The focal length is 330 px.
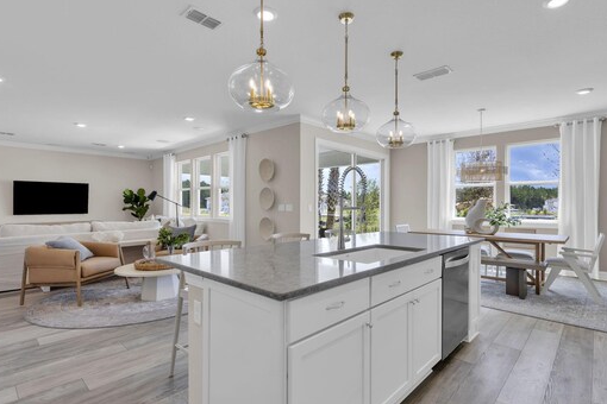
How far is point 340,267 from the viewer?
1621mm

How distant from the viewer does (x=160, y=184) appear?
30.2ft

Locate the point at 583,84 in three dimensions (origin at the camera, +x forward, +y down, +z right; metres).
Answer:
(3.62, -1.36, 3.25)

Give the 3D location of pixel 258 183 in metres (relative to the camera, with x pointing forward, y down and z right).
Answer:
(5.98, -0.33, -0.77)

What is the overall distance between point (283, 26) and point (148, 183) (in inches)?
324

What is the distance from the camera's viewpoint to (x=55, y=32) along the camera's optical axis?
283 centimetres

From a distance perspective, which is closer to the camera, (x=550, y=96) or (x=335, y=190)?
(x=550, y=96)

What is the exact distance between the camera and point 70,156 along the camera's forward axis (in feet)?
27.5

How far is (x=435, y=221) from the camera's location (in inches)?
249

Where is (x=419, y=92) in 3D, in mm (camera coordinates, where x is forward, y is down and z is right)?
(4009, -1358, 1441)

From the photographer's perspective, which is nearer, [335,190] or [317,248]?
[317,248]

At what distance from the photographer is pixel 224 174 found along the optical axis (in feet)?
24.7

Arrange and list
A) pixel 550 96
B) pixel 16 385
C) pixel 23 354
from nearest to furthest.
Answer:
pixel 16 385 → pixel 23 354 → pixel 550 96

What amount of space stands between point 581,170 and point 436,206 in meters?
2.32

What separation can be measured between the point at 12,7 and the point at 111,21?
60 centimetres

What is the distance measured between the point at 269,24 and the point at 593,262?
429 cm

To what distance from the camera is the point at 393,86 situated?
3841mm

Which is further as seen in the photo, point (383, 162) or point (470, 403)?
point (383, 162)

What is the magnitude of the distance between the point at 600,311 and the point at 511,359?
187cm

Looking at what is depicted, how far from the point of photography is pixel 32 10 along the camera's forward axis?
8.26 ft

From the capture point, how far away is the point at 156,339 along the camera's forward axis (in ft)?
9.88

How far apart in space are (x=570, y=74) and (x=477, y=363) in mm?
3135

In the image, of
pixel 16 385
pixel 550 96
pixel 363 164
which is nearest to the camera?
pixel 16 385
